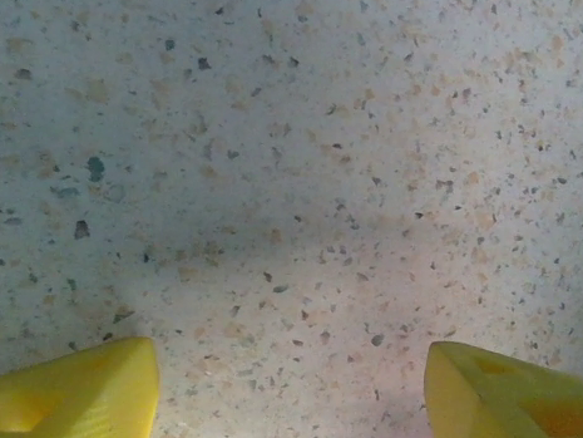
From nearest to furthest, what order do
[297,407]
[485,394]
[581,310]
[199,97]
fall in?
[485,394] < [199,97] < [297,407] < [581,310]

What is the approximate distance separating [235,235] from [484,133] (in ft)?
0.246

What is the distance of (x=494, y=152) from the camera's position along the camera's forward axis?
0.135 metres

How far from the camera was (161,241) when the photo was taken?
0.100 m

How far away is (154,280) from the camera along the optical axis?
3.95 inches

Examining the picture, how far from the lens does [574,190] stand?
152mm

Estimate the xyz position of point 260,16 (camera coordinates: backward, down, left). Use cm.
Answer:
(-10.1, -4.3, 0.7)

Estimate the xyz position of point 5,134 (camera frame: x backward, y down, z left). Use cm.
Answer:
(-8.5, -1.5, 5.1)

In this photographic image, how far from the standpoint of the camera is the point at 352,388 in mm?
126

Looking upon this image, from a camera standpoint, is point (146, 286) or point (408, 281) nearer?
point (146, 286)

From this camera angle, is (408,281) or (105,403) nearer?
(105,403)

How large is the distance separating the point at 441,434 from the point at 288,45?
0.082m

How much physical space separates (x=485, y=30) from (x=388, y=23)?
3.2cm

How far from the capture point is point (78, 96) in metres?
0.089

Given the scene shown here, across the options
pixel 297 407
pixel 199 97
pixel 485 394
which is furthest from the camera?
pixel 297 407

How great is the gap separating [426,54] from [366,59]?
1.8 cm

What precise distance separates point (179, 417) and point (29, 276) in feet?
0.143

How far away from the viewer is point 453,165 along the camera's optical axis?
129 millimetres

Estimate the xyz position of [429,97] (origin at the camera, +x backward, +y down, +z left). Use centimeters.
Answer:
(-12.3, -3.1, -3.5)

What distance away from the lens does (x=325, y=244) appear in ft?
0.381

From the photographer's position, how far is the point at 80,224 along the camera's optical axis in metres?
0.092

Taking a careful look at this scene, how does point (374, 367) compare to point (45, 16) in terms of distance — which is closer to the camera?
point (45, 16)

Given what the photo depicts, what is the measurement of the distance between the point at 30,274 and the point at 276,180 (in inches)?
2.05
